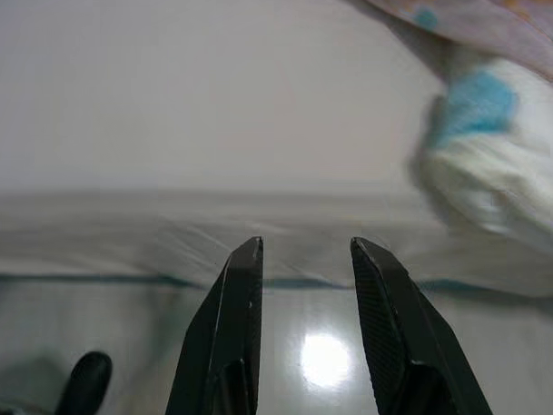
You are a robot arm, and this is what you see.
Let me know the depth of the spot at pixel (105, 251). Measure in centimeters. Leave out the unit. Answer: 44.5
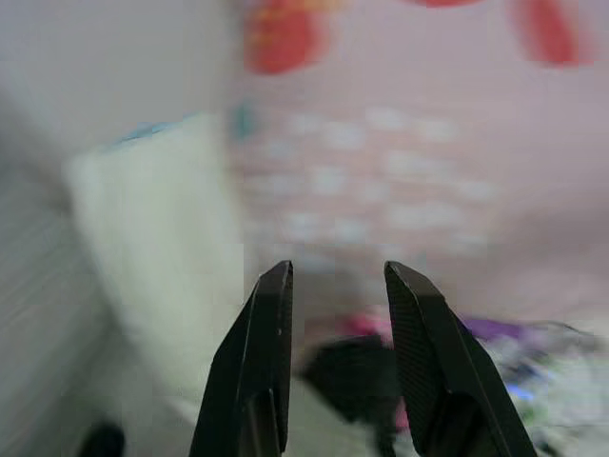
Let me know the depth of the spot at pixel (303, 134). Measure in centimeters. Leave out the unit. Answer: 17.7
